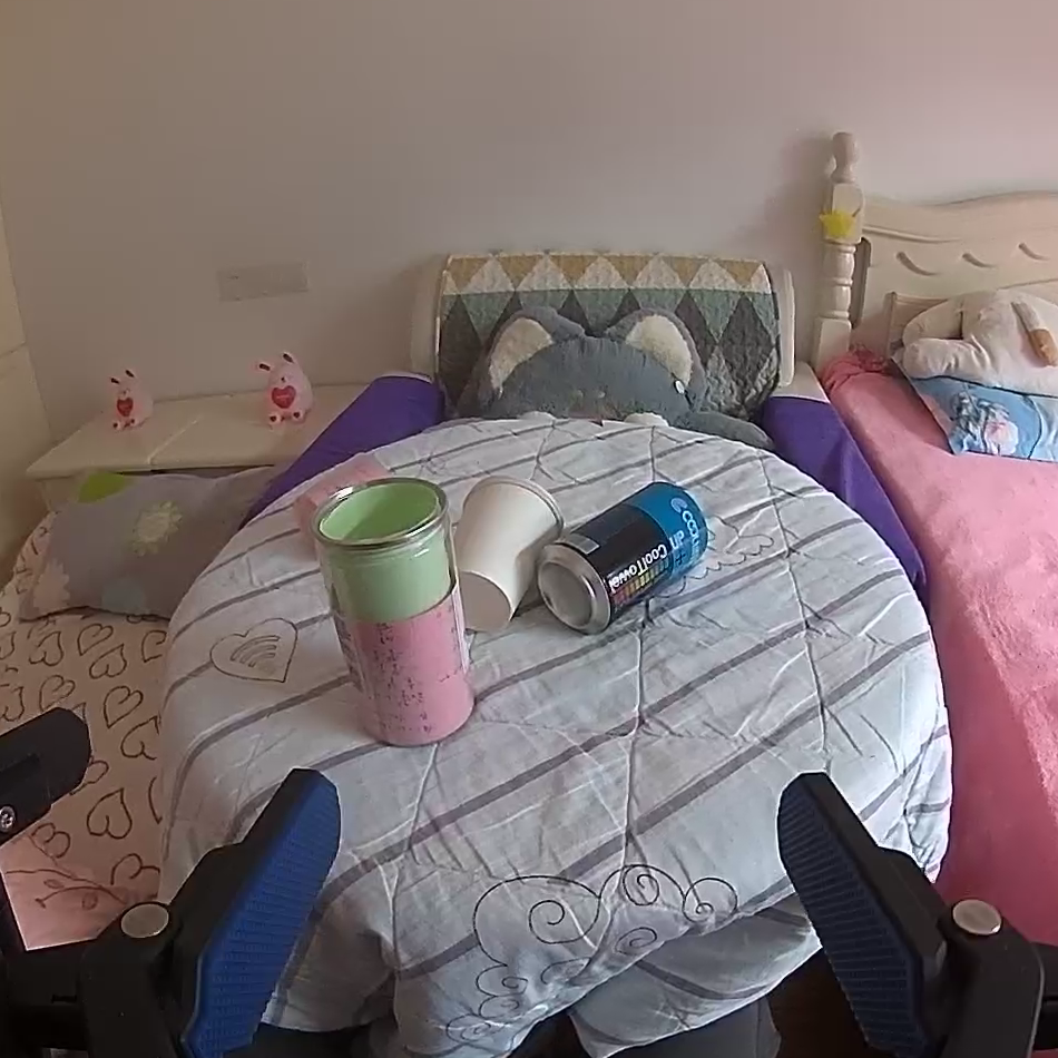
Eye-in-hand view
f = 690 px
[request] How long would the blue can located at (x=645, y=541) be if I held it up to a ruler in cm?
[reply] My estimate is 12.3 centimetres.
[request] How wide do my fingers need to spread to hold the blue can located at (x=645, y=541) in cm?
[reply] 6.0 centimetres wide.
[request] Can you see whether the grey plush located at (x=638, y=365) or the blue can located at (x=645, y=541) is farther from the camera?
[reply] The grey plush, it's more distant.
